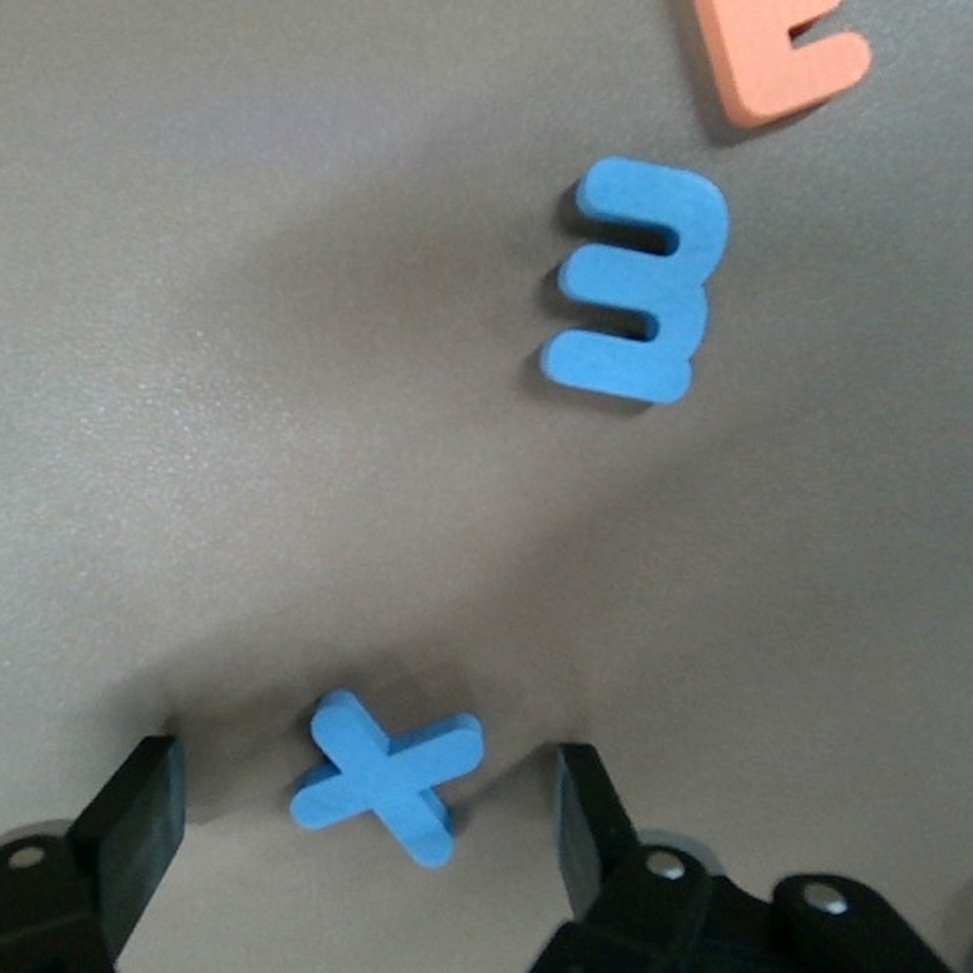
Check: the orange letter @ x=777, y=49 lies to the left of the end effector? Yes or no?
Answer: no
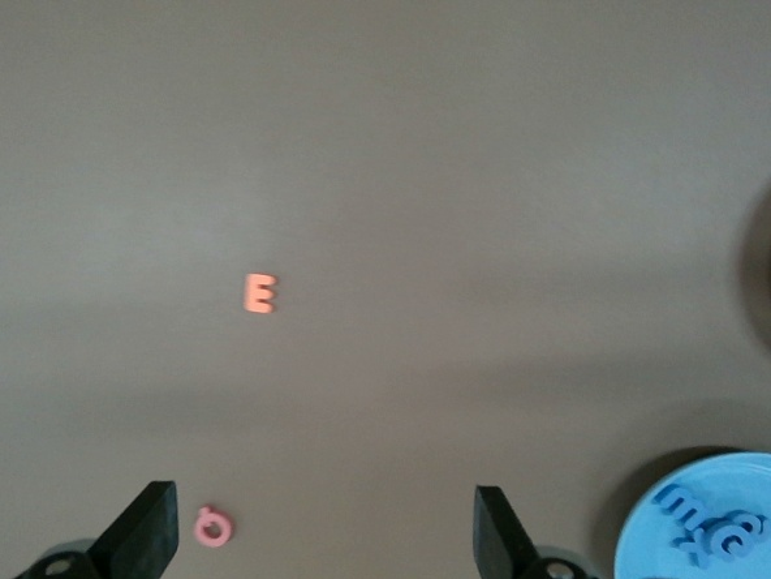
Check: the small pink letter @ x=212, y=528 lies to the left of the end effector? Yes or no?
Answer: yes
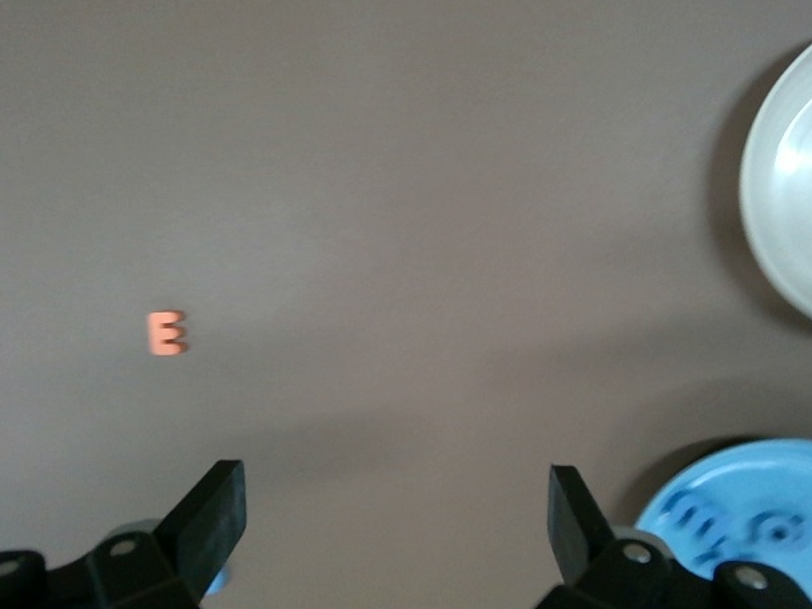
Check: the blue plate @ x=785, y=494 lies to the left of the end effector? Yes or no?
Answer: no
